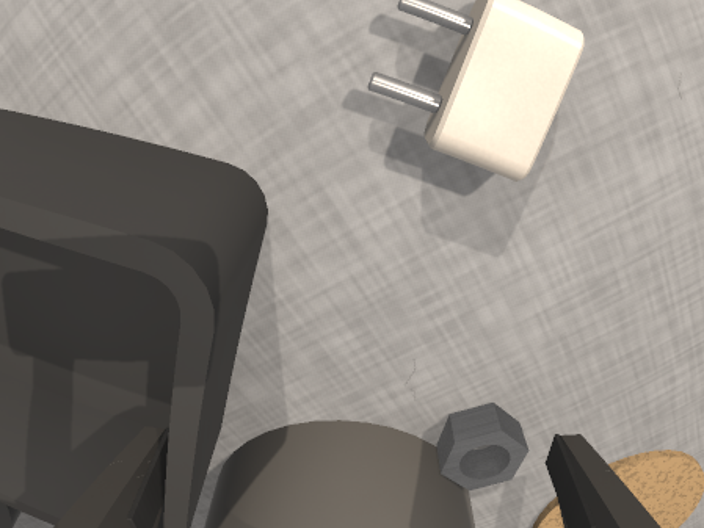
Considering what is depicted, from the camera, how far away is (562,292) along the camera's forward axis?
13.3 centimetres

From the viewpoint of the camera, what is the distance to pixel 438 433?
6.18 inches

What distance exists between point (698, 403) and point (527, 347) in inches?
3.33

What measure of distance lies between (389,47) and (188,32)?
48 millimetres

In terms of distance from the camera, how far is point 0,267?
13.1 cm

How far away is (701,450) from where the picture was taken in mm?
163

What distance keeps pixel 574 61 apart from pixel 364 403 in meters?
0.115

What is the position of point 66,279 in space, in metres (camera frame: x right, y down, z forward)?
(-0.086, 0.003, 0.132)

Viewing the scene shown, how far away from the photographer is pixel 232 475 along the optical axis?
0.150m

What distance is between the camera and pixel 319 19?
10.5 centimetres

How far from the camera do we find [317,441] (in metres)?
0.147

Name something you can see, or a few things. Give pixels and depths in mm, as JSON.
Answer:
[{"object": "coaster", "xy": [654, 484], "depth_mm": 165}, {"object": "bin", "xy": [25, 317], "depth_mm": 139}, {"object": "plug", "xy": [493, 82], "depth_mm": 93}, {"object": "nut", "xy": [485, 459], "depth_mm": 155}]

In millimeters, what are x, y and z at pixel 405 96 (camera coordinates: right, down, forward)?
(11, -36, 102)

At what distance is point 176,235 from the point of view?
3.15 inches
